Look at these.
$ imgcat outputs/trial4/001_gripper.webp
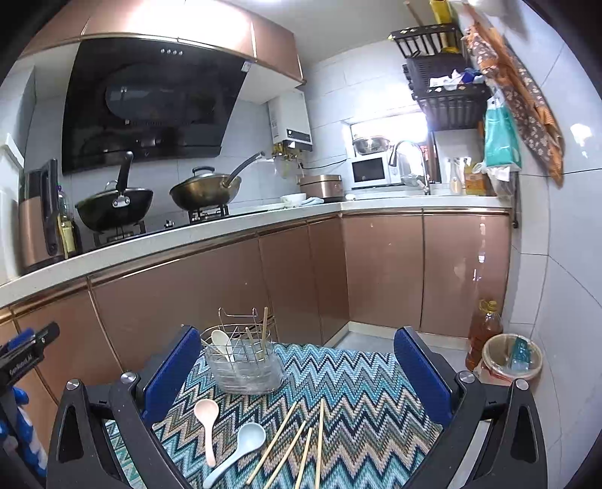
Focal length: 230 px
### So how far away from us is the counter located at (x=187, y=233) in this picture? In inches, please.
23.0 in

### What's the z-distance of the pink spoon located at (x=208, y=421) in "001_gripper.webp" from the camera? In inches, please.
13.0 in

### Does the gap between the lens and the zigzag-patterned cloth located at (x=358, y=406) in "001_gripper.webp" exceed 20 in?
Nope

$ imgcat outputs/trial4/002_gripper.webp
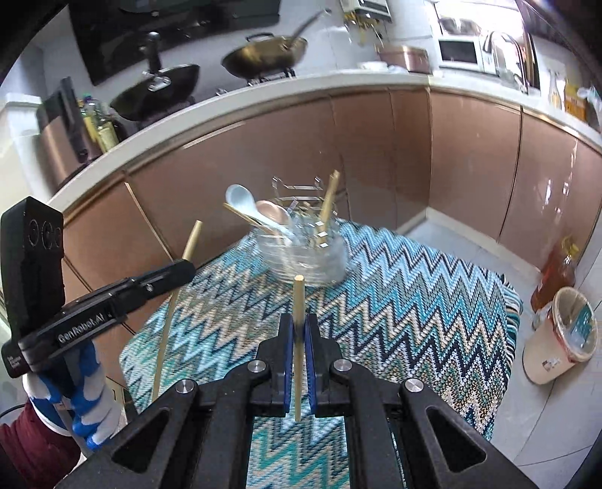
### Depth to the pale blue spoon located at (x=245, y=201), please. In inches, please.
14.0 in

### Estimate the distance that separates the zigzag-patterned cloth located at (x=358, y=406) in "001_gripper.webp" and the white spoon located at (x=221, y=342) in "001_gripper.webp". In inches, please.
11.4 in

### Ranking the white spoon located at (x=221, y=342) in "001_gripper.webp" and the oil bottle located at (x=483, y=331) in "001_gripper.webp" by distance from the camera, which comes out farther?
The oil bottle

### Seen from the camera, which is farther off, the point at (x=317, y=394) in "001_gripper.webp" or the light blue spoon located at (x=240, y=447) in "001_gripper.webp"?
The point at (x=317, y=394) in "001_gripper.webp"

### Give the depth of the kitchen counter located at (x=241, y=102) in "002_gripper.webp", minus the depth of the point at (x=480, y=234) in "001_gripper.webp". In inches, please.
-14.7 in

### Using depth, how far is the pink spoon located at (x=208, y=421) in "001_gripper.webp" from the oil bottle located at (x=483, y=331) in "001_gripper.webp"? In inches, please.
43.3 in

